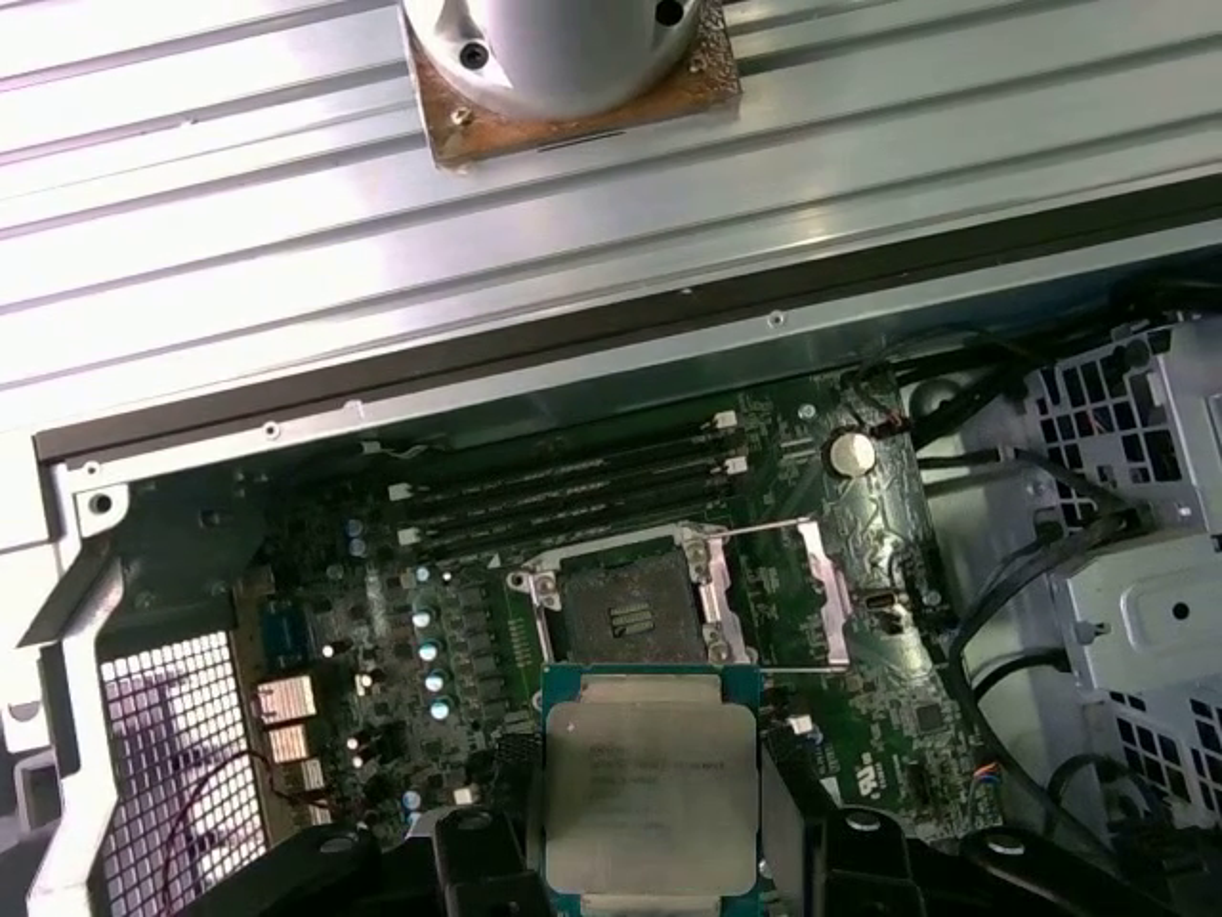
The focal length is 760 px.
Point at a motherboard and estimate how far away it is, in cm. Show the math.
Position in the image: (745, 526)
Edge pixels: (260, 700), (942, 597)
Size in the image = √((942 - 260)² + (700 - 597)²) = 690 px
Physical size ≈ 29.9 cm
Depth = focal length × physical size / size in the image = 760 × 29.9 / 690 = 32.9 cm
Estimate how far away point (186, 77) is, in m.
0.386
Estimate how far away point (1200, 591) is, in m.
0.259
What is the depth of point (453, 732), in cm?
34.0
